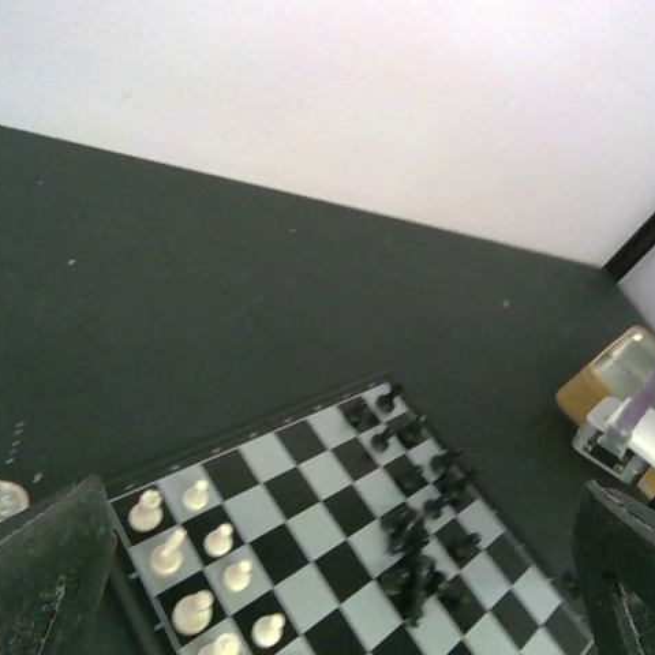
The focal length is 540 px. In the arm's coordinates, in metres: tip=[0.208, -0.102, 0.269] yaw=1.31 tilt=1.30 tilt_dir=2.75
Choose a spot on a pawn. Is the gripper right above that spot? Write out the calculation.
Pawn: at (268, 628)
Where the gripper would land: below the image
Offset right in the image ≈ 0.055 m
Offset up in the image ≈ 0.058 m
Image right, in the arm's axes = (cos(yaw), sin(yaw)) = (cos(1.31), sin(1.31)) = (0.258, 0.966)
Image up, in the arm's axes = (-sin(yaw), cos(yaw)) = (-0.966, 0.258)
Move = offset right × image right + offset up × image up = 0.055 × (0.258, 0.966) + 0.058 × (-0.966, 0.258) = (-0.042, 0.068) m
Goal = tip + move = (0.208, -0.102) + (-0.042, 0.068) = (0.166, -0.034) m
Distance to move = √((-0.042)² + 0.068²) = 0.080 m
Lined up (within 0.02 m)? 0.080 ≥ 0.02, so no
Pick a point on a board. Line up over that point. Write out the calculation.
Board: at (302, 485)
Where the gripper would land: below the image
Offset right in the image ≈ 0.071 m
Offset up in the image ≈ 0.159 m
Image right, in the arm's axes = (cos(yaw), sin(yaw)) = (cos(1.31), sin(1.31)) = (0.258, 0.966)
Image up, in the arm's axes = (-sin(yaw), cos(yaw)) = (-0.966, 0.258)
Move = offset right × image right + offset up × image up = 0.071 × (0.258, 0.966) + 0.159 × (-0.966, 0.258) = (-0.135, 0.110) m
Goal = tip + move = (0.208, -0.102) + (-0.135, 0.110) = (0.073, 0.008) m
Distance to move = √((-0.135)² + 0.110²) = 0.174 m
Lined up before the move (within 0.02 m)? 0.174 ≥ 0.02, so no
